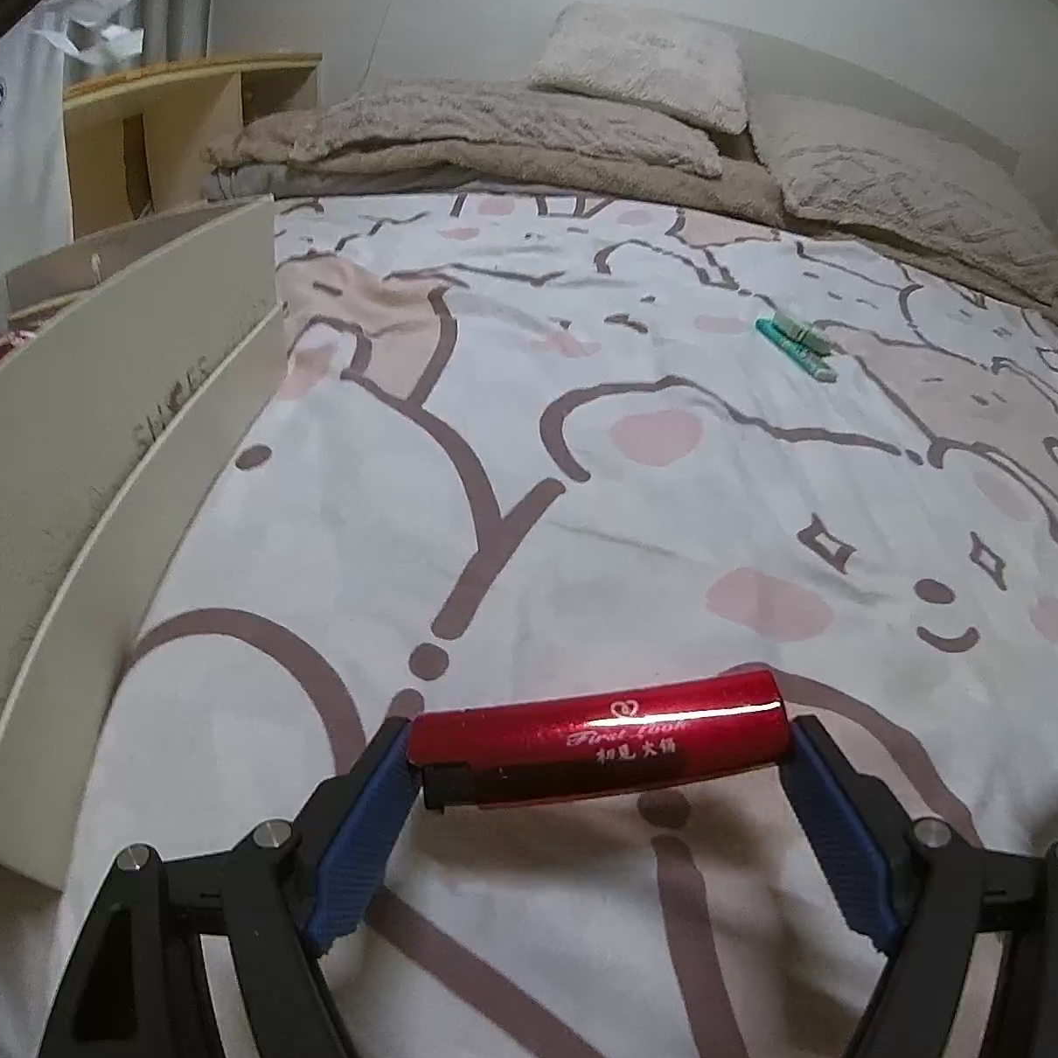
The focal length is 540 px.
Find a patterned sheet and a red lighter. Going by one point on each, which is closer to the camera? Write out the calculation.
Patterned sheet: at (536, 462), depth: about 22.6 cm
Red lighter: at (691, 730), depth: about 10.4 cm
Compare the depths: 10.4 < 22.6
Closer: red lighter
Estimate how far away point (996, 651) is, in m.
0.180
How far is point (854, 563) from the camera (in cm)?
20.3
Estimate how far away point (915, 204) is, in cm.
61.8
